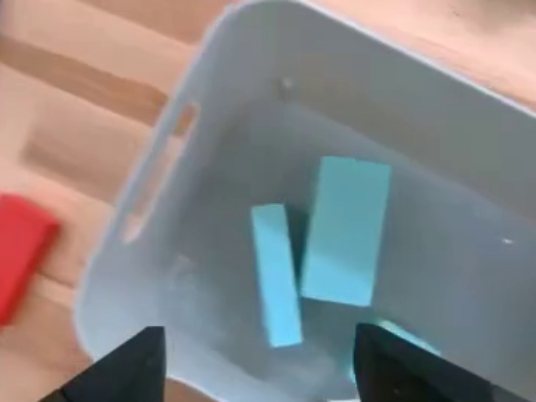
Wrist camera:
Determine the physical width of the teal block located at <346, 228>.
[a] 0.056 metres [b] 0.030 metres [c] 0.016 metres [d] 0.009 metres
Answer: b
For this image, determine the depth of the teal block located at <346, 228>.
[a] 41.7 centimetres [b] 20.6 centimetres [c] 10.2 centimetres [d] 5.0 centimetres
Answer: b
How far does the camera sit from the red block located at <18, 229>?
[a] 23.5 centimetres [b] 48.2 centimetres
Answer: a
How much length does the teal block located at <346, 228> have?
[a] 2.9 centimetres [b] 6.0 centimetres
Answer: b
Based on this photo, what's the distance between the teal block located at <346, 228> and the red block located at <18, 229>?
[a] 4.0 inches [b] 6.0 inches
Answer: b
